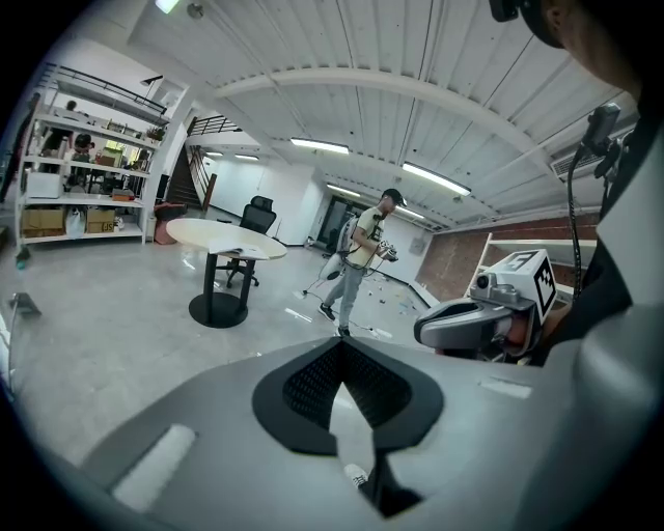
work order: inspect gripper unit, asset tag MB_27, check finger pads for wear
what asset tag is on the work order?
the asset tag is MB_27.
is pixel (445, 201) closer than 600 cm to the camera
Yep
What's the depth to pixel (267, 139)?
328 cm
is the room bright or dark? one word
bright
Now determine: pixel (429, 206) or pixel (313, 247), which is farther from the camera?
Pixel (313, 247)
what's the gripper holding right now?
nothing, it looks empty
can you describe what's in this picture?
a fisheye view from a gripper in a big white room, with a round table, an office chair, loaded shelves and a man in a cap standing while another person is partly visible at the right edge.
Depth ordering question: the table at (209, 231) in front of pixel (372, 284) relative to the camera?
Yep
